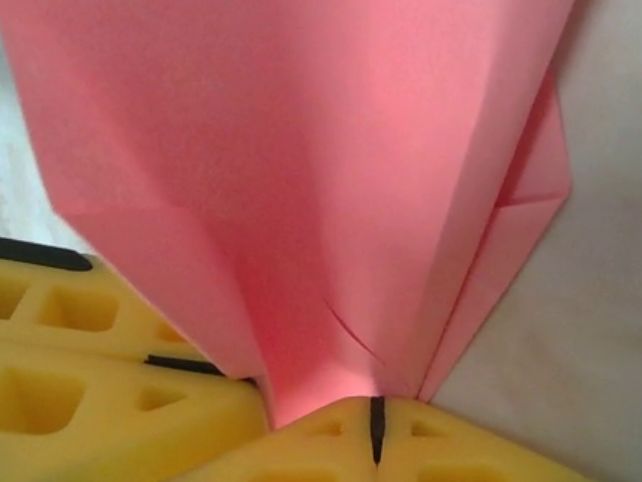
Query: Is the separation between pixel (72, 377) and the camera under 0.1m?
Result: Yes
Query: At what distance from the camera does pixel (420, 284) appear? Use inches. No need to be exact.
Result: Approx. 3in
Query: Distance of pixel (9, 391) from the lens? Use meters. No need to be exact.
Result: Approx. 0.08m
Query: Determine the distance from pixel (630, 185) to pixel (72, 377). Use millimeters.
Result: Approx. 70mm
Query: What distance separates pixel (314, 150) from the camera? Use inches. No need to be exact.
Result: Approx. 3in
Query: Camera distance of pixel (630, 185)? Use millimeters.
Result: Approx. 59mm
